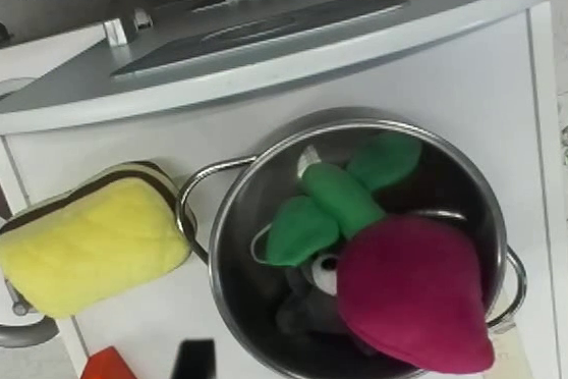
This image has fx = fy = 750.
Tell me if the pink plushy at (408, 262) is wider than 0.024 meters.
Yes.
